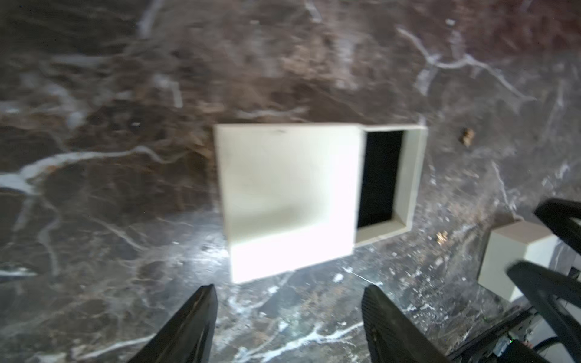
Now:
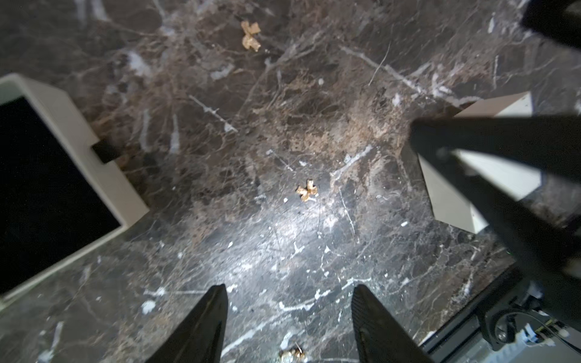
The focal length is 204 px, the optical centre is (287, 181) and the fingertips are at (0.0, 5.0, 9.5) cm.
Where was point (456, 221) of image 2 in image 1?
[497, 289]
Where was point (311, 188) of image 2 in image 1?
[444, 237]
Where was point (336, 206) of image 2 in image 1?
[445, 253]
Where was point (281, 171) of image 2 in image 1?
[437, 219]
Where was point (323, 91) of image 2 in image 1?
[475, 182]
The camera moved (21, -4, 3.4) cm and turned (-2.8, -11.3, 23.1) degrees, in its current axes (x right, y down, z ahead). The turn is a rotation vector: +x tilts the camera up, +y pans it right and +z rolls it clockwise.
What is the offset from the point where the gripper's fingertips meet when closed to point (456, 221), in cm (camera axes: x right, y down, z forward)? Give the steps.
Match in image 1: (497, 289)
Lens distortion: small
Without the rotation = (497, 289) rotated by (2.8, 11.3, -23.1) degrees = (632, 182)
Disparity in x = 632 - 456 = 176 px
Pixels from centre = 632 - 287 = 345 px
Depth = (focal length * move right - pixels from centre * move ahead) / disparity = (204 * 21 - 345 * 3.4) / 176 = (4284 - 1173) / 176 = 3111 / 176 = 17.7 cm
Right of the camera ~ 14.8 cm
Down from the camera ~ 3.3 cm
From the fingertips = (right, down, depth) - fingertips = (14.8, 3.3, 17.7) - (0.0, 5.0, 9.5) = (14.8, -1.7, 8.2) cm
Between the fingers? no
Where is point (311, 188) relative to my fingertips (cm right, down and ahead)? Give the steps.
Match in image 1: (444, 237)
Lens distortion: small
Without the rotation = (444, 237) rotated by (2.8, 11.3, -23.1) degrees = (529, 149)
Disparity in x = 529 - 311 = 218 px
Pixels from centre = 529 - 287 = 242 px
Depth = (focal length * move right - pixels from centre * move ahead) / disparity = (204 * 21 - 242 * 3.4) / 218 = (4284 - 822.8) / 218 = 3461.2 / 218 = 15.9 cm
Right of the camera = (x - centre x) * depth / focal length = (311 - 287) * 15.9 / 204 = 1.9 cm
Down from the camera = (y - centre y) * depth / focal length = (188 - 181) * 15.9 / 204 = 0.5 cm
From the fingertips = (right, down, depth) - fingertips = (1.9, 0.5, 15.9) - (0.0, 5.0, 9.5) = (1.9, -4.5, 6.4) cm
Between the fingers? no
